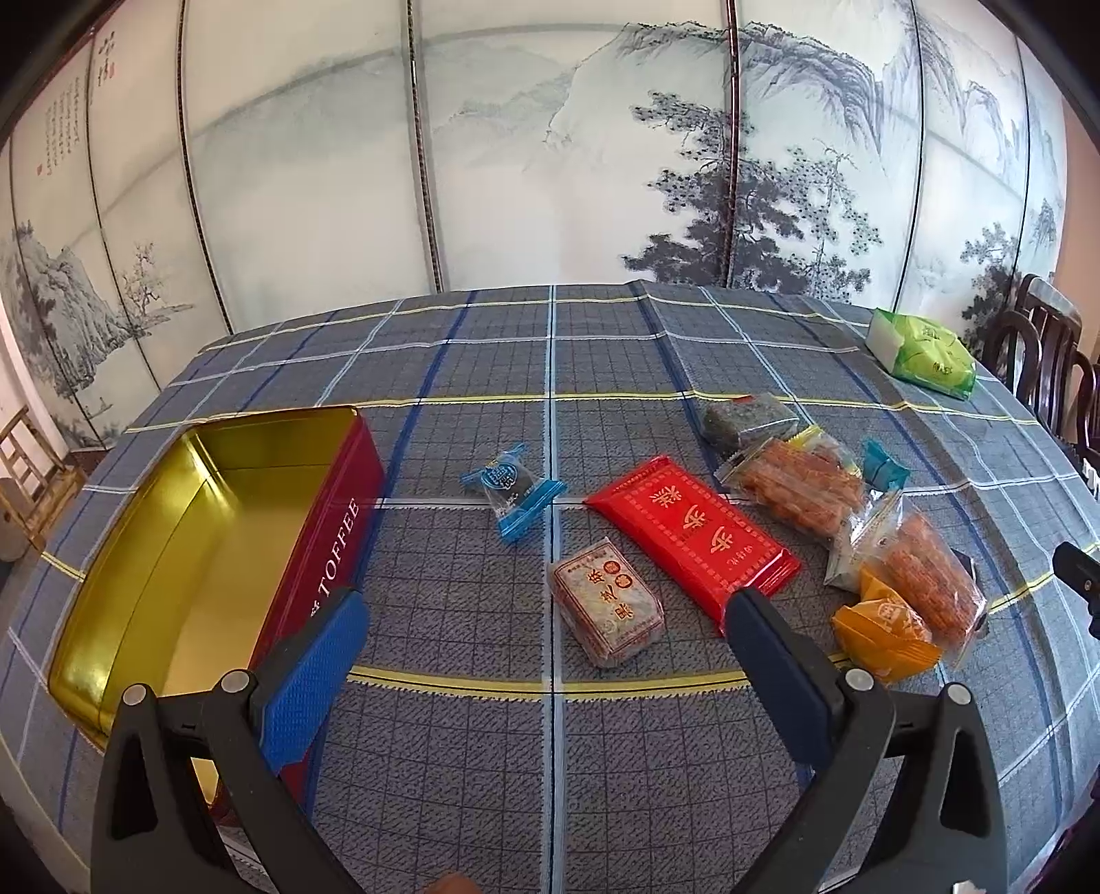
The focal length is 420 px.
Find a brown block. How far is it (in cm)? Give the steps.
Location: (609, 613)
Edges: (567, 627), (642, 580)
Size in the image = √((642 - 567)² + (627 - 580)²) = 89 px
Actual size ≈ 3.8 cm
Depth = focal length × actual size / size in the image = 420 × 3.8 / 89 = 17.9 cm
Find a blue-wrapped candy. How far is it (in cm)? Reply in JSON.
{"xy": [513, 489], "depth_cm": 22.7}
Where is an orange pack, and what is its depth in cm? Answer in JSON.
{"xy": [884, 633], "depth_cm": 12.7}
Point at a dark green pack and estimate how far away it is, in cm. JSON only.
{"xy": [746, 417], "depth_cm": 25.4}
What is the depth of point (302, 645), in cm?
7.4
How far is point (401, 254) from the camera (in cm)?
63.2
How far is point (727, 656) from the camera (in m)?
0.166
